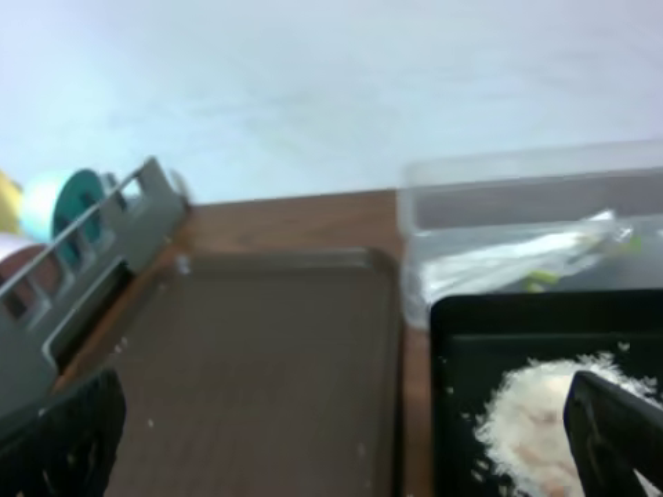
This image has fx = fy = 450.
the spot at (395,435) vs the spot at (178,260) closest = The spot at (395,435)
the spot at (258,240) depth value = 57.8cm
nearer of the spot at (502,405) and the spot at (424,170) = The spot at (502,405)
